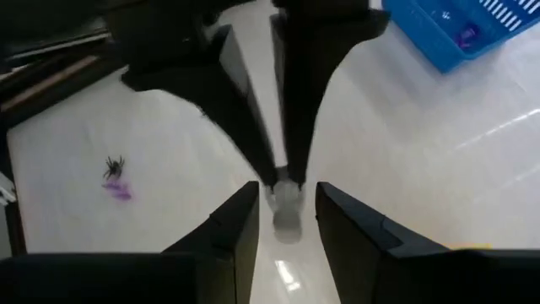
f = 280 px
Input: Left of the end effector or right of it, where's the blue basket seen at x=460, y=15?
Output: right
Input: Which side of the fingers is the spider on, and how far over, in cm?
Output: left by 21.1
Input: how far forward along the approach axis is the spider relative to the finger tips
[cm] Just the number.
Output: 23.2
Input: Please report the up or down distance, in the wrist camera image, between the gripper's pointing line and the blue basket. [cm]
Output: up by 9.4
Input: What's the along-axis gap between the gripper tips and the blue basket, in cm? Just the number.
Output: 27.3
